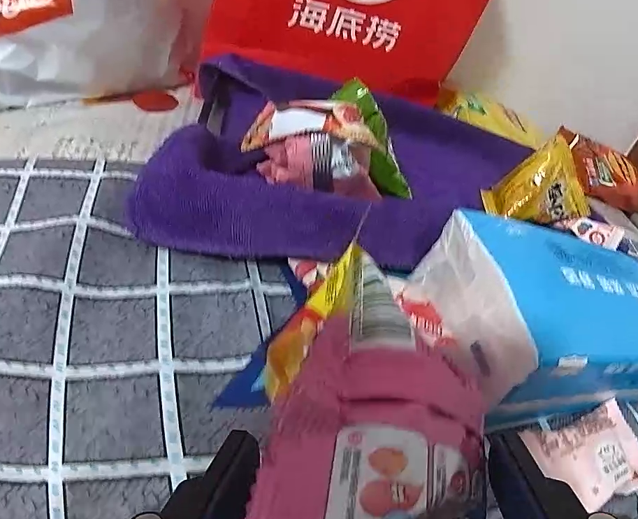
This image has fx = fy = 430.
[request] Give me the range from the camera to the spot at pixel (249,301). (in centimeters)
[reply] 18.3 centimeters.
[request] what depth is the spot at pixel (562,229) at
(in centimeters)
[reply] 31.4 centimeters or so.
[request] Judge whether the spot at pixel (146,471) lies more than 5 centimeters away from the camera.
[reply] yep
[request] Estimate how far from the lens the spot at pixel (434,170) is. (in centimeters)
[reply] About 34.8 centimeters.
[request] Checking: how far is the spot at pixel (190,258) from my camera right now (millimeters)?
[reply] Around 192 millimeters.
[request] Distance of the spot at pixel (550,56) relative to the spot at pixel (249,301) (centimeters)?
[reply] Roughly 52.9 centimeters.
